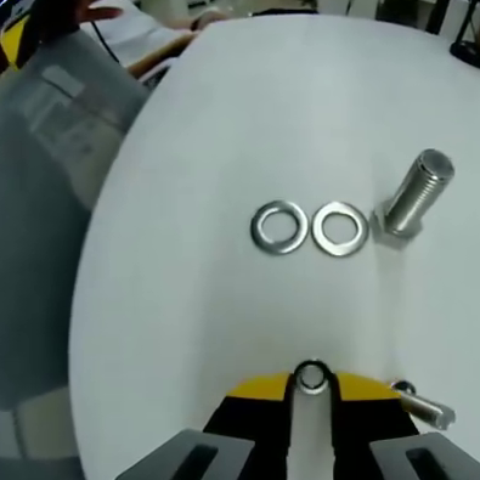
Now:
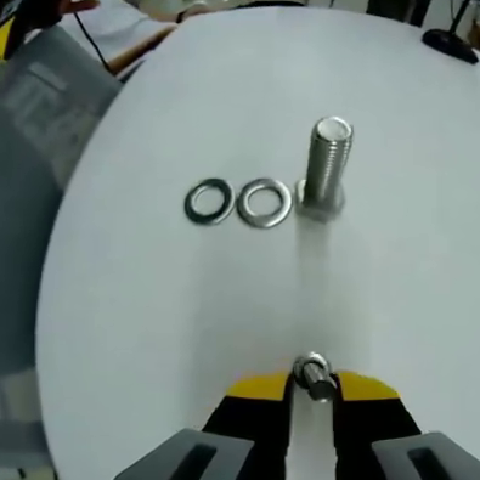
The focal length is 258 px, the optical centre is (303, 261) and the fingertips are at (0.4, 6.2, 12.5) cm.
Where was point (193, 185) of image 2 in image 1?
[255, 208]
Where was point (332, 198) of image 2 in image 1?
[415, 227]
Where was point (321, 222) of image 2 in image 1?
[397, 249]
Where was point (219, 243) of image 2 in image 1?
[292, 273]
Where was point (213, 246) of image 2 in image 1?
[288, 277]
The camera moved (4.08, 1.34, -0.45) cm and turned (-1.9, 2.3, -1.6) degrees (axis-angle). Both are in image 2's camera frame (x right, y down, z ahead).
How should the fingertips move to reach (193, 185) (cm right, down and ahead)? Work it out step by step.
Match in image 1: (255, 208)
Lens distortion: too large to triangulate
Depth by eye ≈ 16.4 cm
Right of the camera ≈ -7.7 cm
Down from the camera ≈ -5.4 cm
Offset = (right, down, depth) − fingertips = (-7.7, -5.4, 16.4) − (0.4, 6.2, 12.5) = (-8.1, -11.6, 3.9) cm
Between the fingers? no
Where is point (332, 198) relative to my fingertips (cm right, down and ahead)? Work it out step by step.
Match in image 1: (415, 227)
Lens distortion: small
Without the rotation = (415, 227) rotated by (1.9, -2.3, 1.6) degrees = (404, 222)
Shift in x = 404 − 332 = 72 px
Pixels from centre = 404 − 303 = 101 px
Depth = (focal length × move right − pixels from centre × move ahead) / shift = (258 × 4.08 − 101 × (-0.45)) / 72 = (1052.64 − (-45.45)) / 72 = 1098.09 / 72 = 15.3 cm
Right of the camera = (x − centre x) × depth / focal length = (332 − 303) × 15.3 / 258 = 1.7 cm
Down from the camera = (y − centre y) × depth / focal length = (198 − 261) × 15.3 / 258 = -3.7 cm
Offset = (right, down, depth) − fingertips = (1.7, -3.7, 15.3) − (0.4, 6.2, 12.5) = (1.3, -9.9, 2.8) cm
Between the fingers? no
